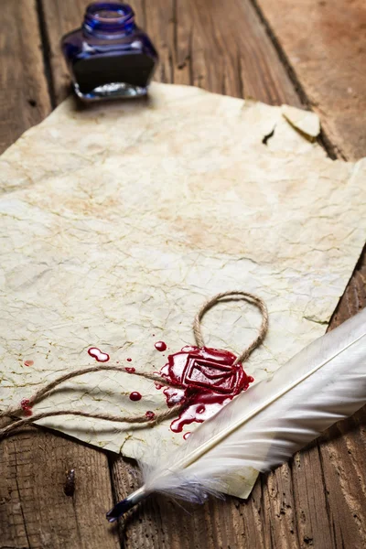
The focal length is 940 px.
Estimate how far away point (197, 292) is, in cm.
45.8
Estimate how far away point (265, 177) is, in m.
0.521
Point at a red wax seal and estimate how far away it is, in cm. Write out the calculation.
Location: (202, 382)
Opposite edges: (167, 404), (235, 359)
Span in pixels = sqrt((235 - 167)^2 + (404 - 359)^2) = 82 px
Actual span ≈ 3.7 cm
Distance from the camera = focal length * actual span / span in pixels = 940 * 3.7 / 82 = 42.4 cm
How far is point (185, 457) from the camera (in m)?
0.386
